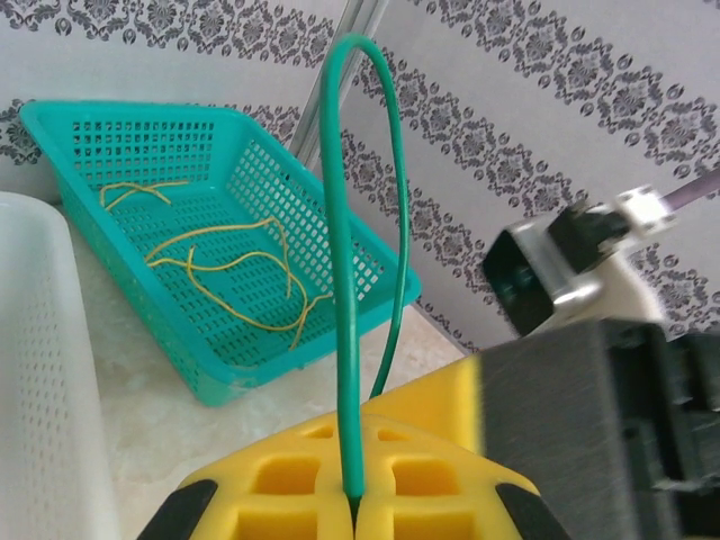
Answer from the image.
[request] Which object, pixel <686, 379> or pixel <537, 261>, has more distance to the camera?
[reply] Pixel <537, 261>
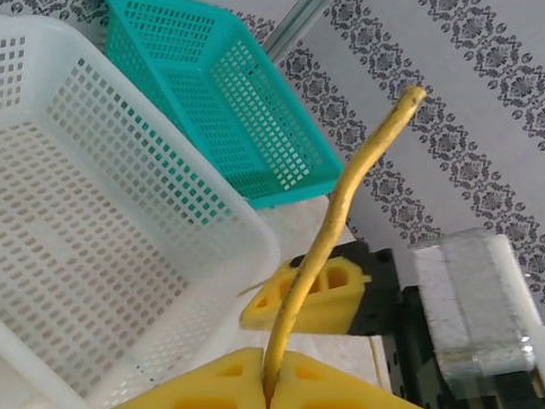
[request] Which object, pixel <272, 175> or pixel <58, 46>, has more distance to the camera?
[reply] Pixel <272, 175>
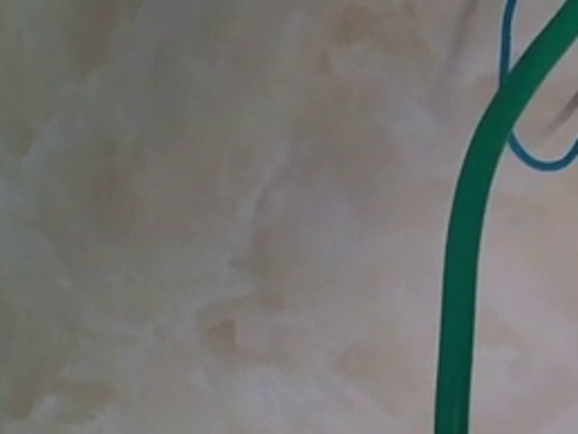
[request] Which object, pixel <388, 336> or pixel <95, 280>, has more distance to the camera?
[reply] Pixel <95, 280>
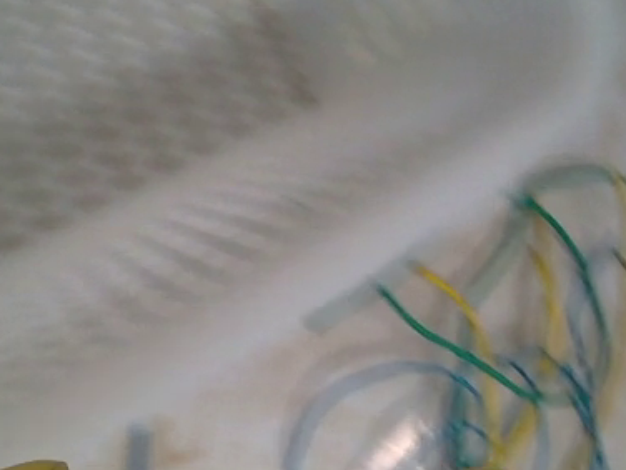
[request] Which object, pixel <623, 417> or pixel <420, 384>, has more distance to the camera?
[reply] Pixel <623, 417>
